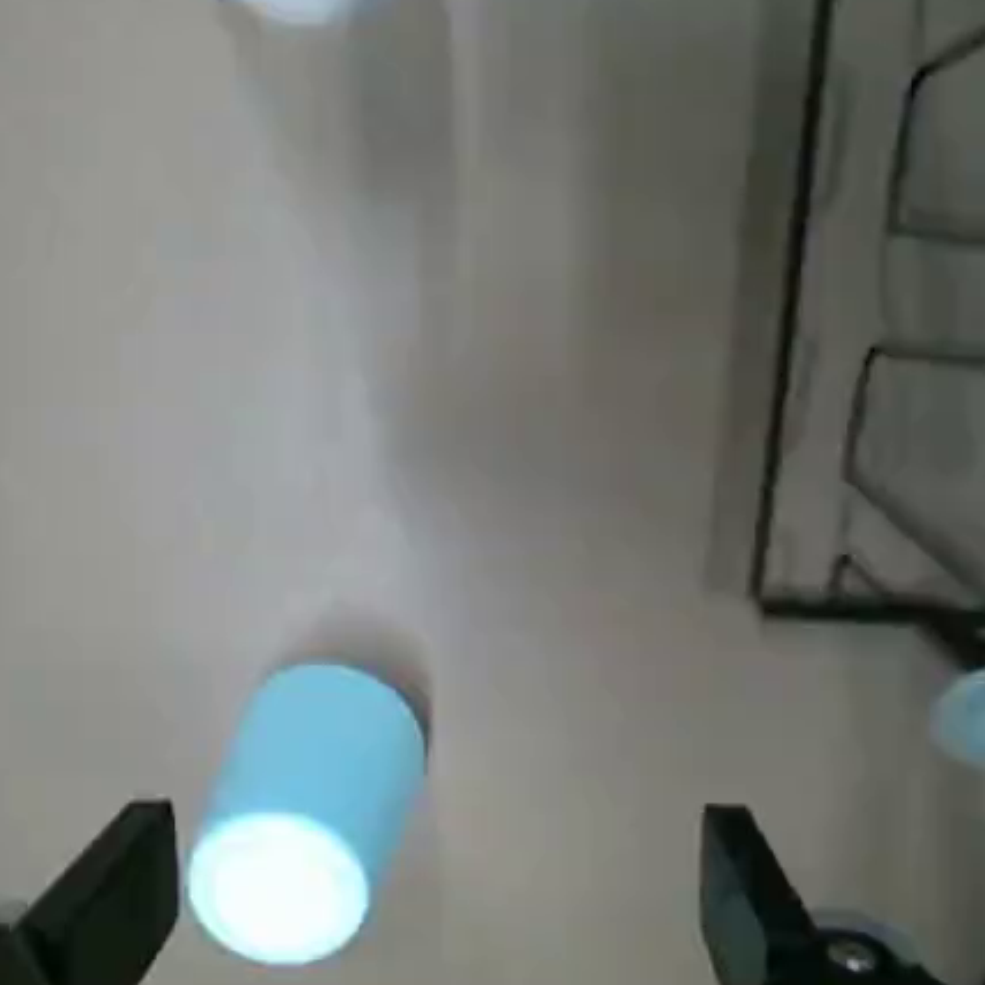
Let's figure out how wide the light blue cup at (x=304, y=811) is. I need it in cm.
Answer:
6.3cm
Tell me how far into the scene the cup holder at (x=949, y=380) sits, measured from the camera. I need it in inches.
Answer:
11.8in
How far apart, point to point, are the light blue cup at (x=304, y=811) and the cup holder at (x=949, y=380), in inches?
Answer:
10.0in
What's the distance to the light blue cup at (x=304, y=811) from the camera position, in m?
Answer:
0.273m
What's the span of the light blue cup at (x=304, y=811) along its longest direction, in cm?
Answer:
10.5cm
